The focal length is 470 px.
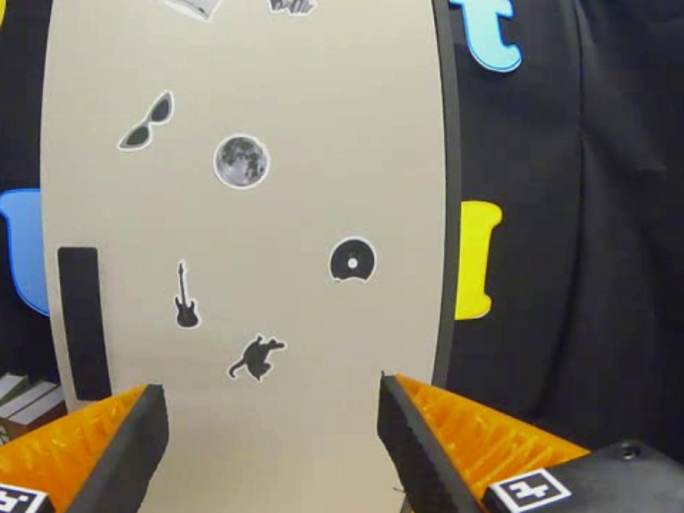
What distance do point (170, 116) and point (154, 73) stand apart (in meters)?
0.04

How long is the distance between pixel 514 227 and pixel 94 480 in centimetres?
101.8

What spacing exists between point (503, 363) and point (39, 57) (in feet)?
4.30

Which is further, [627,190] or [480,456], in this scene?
[627,190]

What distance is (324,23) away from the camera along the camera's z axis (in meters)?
0.34

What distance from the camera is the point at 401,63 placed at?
379mm

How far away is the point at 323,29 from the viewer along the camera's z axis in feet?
1.13

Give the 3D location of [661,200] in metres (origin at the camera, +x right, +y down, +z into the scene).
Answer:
(0.725, -0.104, 0.867)

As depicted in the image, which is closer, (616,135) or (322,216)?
(322,216)

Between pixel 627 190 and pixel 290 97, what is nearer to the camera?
pixel 290 97

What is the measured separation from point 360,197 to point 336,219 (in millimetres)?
29

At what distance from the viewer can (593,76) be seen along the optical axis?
940mm

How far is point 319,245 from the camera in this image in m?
0.38

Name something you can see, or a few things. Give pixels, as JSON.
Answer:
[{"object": "tall beige cabinet door", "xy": [257, 227]}]

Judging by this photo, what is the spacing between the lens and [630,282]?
3.156 feet

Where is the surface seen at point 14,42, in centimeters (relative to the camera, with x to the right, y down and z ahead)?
(-68.4, -50.5, 71.1)

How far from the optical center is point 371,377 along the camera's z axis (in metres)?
0.41

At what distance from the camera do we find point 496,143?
95.3 centimetres
